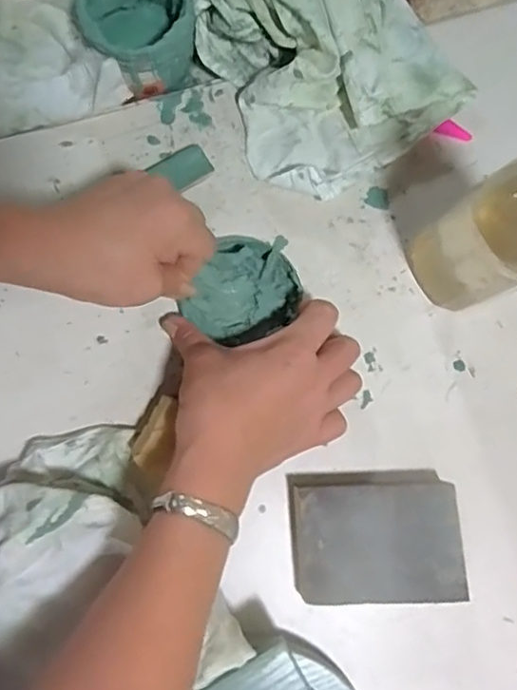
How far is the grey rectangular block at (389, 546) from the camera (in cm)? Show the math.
Endpoints: (291, 539), (462, 540)
True span: about 10.7 cm
Span in pixels = sqrt((462 - 291)^2 + (540 - 539)^2) = 171 px
Focal length: about 600 px
Depth = focal length * true span / span in pixels = 600 * 10.7 / 171 = 37.5 cm
